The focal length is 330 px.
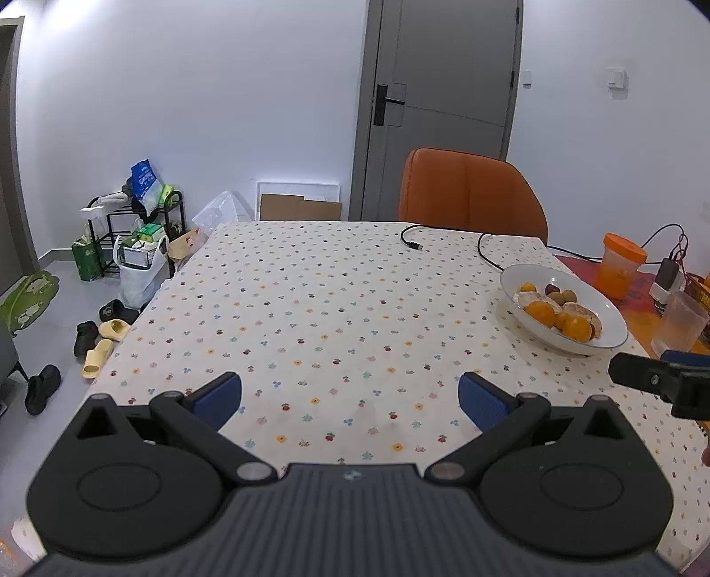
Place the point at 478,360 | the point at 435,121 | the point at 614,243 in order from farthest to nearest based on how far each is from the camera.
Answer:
the point at 435,121 → the point at 614,243 → the point at 478,360

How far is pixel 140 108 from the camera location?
1.389 m

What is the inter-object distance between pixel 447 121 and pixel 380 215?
0.666 meters

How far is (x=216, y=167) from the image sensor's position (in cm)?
164.0

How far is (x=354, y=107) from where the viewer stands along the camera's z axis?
1536 mm

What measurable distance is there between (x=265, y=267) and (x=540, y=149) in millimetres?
1528

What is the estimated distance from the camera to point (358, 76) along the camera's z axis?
1444 mm

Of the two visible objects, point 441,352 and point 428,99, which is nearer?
point 441,352

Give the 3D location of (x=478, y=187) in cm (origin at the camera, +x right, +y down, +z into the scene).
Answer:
(33.4, -28.5, 79.3)

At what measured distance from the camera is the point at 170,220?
1681 mm

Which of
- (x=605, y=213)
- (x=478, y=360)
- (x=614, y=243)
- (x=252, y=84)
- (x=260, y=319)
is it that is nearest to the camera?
(x=478, y=360)

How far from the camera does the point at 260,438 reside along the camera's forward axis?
0.745 ft

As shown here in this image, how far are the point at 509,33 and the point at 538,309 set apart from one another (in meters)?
1.885

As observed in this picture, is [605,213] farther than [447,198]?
Yes

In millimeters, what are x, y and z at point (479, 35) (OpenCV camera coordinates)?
(708, -1429, 1292)

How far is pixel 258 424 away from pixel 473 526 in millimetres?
227

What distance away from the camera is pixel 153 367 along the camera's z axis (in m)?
0.270

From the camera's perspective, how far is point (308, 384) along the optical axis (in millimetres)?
281

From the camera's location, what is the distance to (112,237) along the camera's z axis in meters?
1.709

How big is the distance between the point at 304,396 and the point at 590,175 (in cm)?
135.5

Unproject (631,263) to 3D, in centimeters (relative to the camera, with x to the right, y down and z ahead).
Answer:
(51.8, -5.9, 44.4)

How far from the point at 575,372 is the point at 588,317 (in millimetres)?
105

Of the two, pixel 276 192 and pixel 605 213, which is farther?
pixel 276 192
